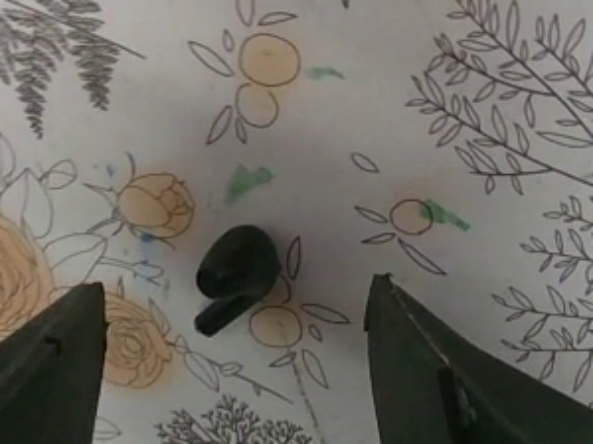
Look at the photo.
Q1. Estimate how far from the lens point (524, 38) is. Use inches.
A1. about 5.6 inches

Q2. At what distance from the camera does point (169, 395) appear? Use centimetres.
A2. about 19.5 centimetres

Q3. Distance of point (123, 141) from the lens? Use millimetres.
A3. about 173 millimetres

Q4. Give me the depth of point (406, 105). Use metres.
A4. about 0.153 metres

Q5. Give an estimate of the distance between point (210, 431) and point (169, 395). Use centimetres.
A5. about 1.4 centimetres

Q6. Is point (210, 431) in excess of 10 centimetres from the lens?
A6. yes

